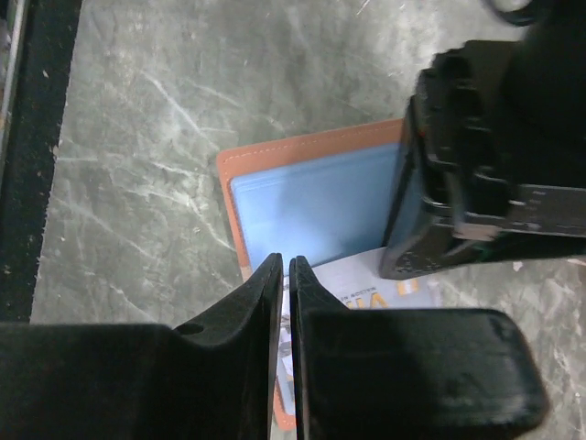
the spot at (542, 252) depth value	123 mm
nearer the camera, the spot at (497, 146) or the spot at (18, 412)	the spot at (18, 412)
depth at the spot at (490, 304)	213 mm
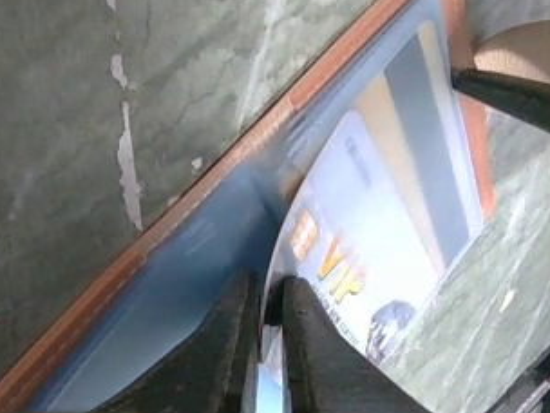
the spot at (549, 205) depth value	290 mm
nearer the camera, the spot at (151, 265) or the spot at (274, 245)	the spot at (151, 265)
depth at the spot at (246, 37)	132 mm
